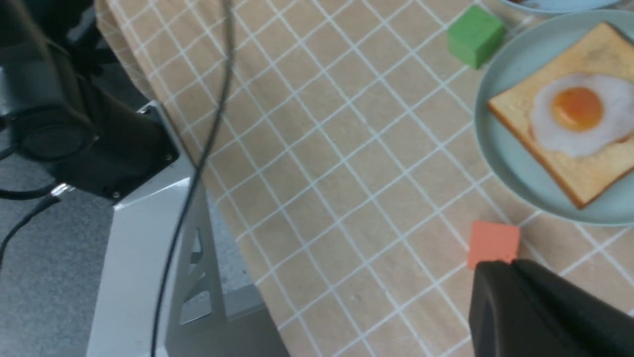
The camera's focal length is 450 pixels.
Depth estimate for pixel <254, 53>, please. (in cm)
51.1 cm

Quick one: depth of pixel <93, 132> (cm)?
41.1 cm

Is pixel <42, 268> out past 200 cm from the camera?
no

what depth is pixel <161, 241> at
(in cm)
49.2 cm

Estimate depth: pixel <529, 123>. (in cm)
37.6 cm

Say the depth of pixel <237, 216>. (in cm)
45.9 cm

